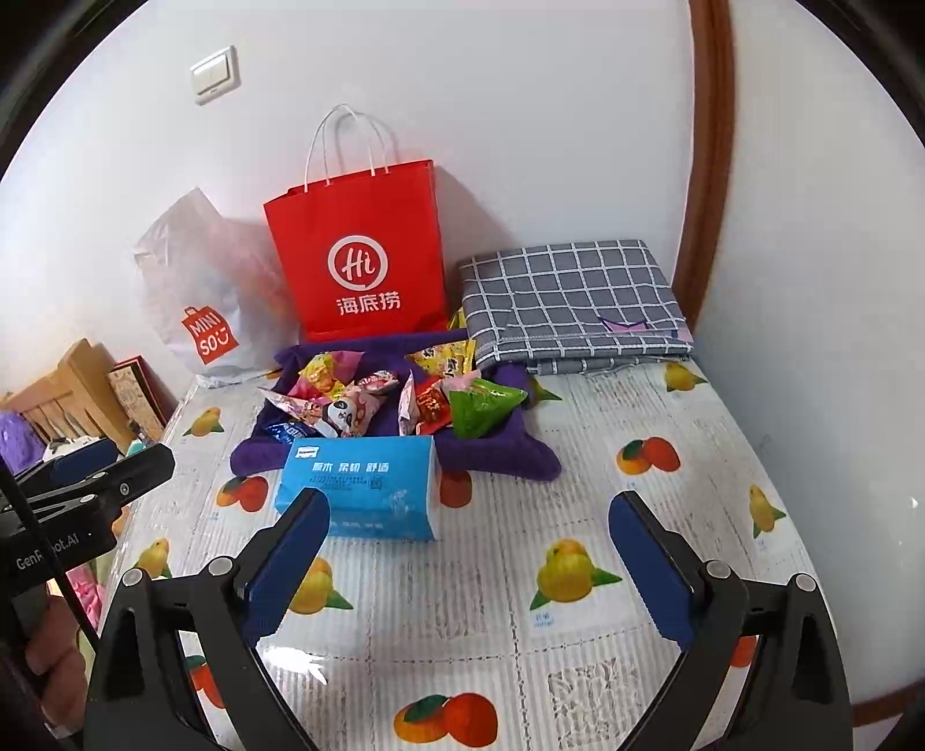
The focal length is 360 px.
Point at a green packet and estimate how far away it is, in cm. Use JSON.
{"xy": [477, 408], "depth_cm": 37.4}
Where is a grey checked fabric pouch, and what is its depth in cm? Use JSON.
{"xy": [570, 306], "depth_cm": 51.1}
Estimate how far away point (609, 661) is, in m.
0.218
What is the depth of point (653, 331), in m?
0.477
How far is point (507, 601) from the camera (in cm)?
27.2
